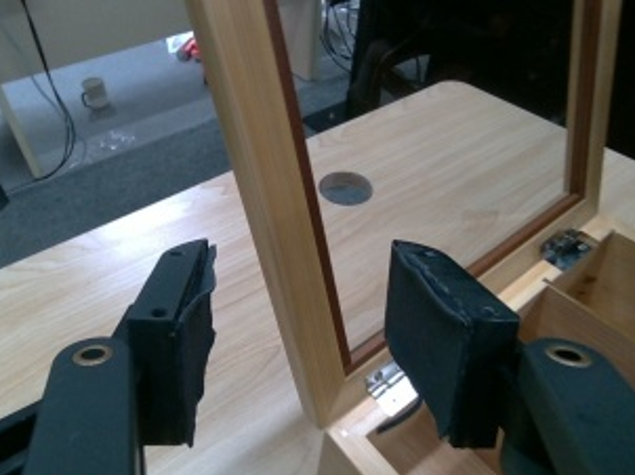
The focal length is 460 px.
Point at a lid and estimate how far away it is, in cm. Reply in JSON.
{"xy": [488, 194], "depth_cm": 26.0}
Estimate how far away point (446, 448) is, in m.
0.251
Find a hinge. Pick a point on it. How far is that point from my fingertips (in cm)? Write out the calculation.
Where the fingertips would meet: at (299, 282), depth ≈ 11.4 cm
Hinge: at (390, 385), depth ≈ 20.7 cm
Forward = object depth − fingertip depth = 20.7 − 11.4 = 9.3 cm
Right of the fingertips ≈ 4.9 cm
Down from the fingertips ≈ 5.3 cm
Distance = √(forward² + right² + down²) = √(9.3² + 4.9² + 5.3²) = 11.8 cm
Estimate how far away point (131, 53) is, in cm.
223.5
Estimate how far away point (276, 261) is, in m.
0.158
